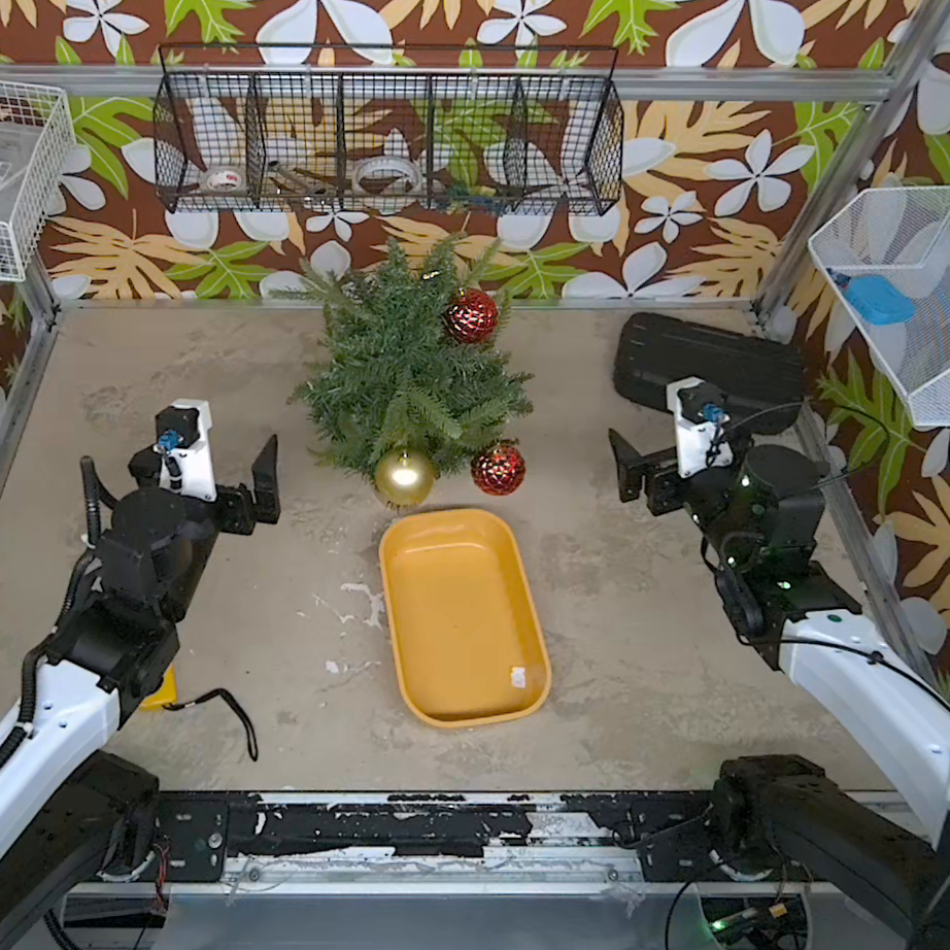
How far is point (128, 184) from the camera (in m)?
1.090
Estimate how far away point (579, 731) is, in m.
0.826
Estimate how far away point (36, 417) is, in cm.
109.1
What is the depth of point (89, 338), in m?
1.199
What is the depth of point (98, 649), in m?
0.579
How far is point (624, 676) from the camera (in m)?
0.865
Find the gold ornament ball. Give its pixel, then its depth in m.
(404, 476), 0.730 m
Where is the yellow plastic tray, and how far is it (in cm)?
(470, 652), 85.8 cm
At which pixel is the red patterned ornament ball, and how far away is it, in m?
(471, 315), 0.735 m
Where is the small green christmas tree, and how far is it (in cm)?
(385, 370), 78.2 cm
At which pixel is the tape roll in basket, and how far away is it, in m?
(401, 172), 0.995 m
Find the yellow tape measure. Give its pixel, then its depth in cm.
(250, 739), 81.6 cm
